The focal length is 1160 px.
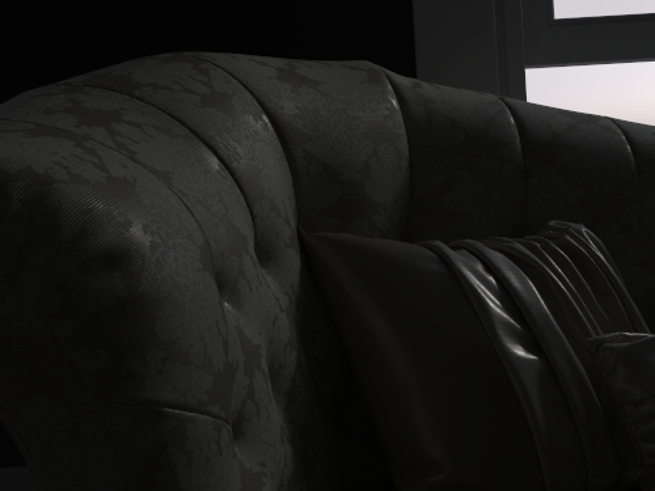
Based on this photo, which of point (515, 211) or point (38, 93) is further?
point (515, 211)

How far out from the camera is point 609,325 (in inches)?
66.6

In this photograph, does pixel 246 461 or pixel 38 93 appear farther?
pixel 38 93

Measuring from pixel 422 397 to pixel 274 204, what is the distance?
1.07 ft

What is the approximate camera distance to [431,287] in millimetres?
1604

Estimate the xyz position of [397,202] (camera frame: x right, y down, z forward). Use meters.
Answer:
(0.11, -0.07, 1.85)

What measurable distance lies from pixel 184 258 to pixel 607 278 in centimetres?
81

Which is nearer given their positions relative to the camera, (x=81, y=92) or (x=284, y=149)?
(x=81, y=92)

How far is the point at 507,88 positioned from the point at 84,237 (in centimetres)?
164

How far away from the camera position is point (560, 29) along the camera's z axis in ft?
8.47

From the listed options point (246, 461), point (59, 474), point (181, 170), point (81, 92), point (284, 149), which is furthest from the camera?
point (284, 149)

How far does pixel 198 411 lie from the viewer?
111cm

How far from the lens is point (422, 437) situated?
1.52m

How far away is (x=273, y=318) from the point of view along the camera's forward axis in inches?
57.7

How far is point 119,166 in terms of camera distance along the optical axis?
4.05 ft

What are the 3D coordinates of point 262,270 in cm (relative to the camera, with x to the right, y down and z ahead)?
(-8, 3, 154)

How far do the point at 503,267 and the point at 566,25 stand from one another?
3.60ft

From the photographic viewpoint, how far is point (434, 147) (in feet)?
6.32

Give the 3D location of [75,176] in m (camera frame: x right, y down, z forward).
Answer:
(-0.24, -0.07, 1.13)

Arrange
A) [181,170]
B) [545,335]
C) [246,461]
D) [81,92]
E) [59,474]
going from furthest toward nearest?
[545,335], [81,92], [181,170], [246,461], [59,474]

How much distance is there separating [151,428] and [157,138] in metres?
0.47

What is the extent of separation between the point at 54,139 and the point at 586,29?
5.39ft

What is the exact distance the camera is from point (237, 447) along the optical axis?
1.24m
